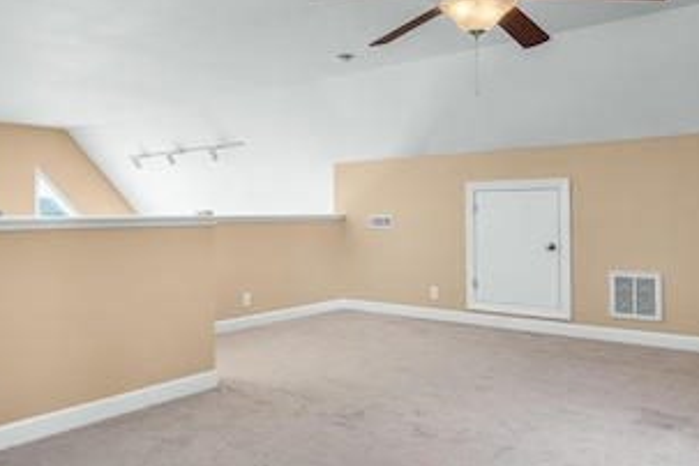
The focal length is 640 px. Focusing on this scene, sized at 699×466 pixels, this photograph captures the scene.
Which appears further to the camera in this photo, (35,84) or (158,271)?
(35,84)

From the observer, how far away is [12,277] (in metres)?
2.96

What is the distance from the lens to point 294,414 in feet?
12.0

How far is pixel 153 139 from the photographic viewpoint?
8654 mm

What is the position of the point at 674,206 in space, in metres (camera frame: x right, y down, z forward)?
(2.59, -0.22, 5.55)

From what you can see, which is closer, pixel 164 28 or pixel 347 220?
pixel 164 28

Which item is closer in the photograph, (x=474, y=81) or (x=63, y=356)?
(x=63, y=356)

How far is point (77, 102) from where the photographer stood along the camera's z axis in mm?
7055

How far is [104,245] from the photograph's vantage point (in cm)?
340

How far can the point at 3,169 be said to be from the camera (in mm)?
8439

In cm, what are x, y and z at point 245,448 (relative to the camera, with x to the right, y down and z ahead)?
(-52, 105, 309)

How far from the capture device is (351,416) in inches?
144

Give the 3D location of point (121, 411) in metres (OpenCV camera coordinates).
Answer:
(-1.30, 1.00, 3.46)

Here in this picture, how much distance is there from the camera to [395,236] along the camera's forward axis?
23.6 ft

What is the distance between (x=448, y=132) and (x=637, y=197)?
1.80m

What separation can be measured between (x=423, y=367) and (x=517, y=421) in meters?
1.21

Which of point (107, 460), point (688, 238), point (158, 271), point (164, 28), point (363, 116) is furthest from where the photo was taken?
point (363, 116)

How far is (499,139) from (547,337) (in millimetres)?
1902

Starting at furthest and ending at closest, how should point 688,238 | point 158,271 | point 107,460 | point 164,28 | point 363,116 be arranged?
point 363,116 → point 688,238 → point 164,28 → point 158,271 → point 107,460

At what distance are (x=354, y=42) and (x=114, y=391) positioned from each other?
3.22 m

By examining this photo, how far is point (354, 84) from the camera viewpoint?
6.38 metres

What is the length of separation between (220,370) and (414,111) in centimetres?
327

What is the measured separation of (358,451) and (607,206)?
373 centimetres
